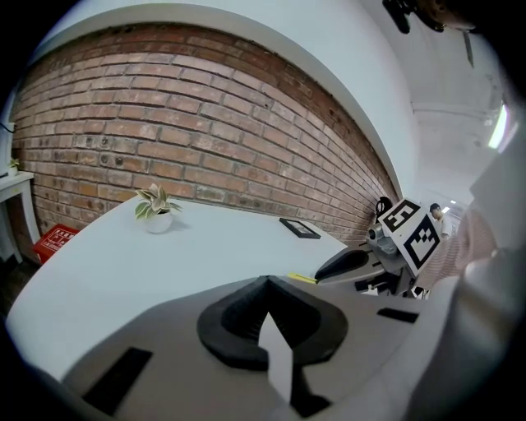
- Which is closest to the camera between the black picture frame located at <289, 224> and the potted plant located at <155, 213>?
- the potted plant
